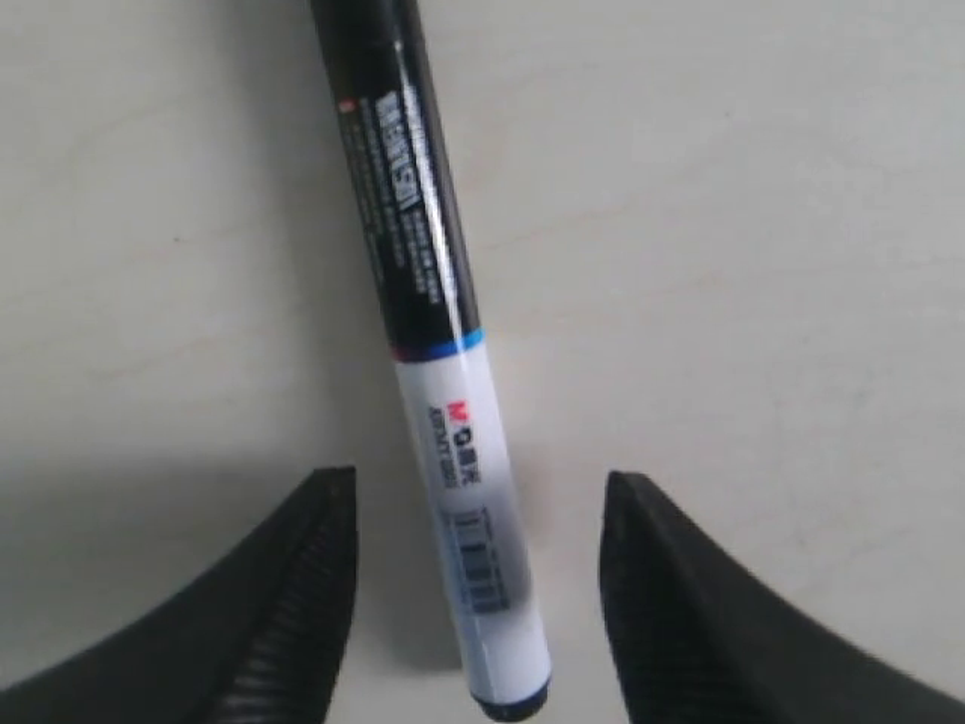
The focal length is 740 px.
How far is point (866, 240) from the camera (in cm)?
12.2
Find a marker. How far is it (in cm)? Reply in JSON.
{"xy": [373, 46], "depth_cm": 10.1}
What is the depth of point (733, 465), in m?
0.13
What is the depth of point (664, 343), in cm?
12.5
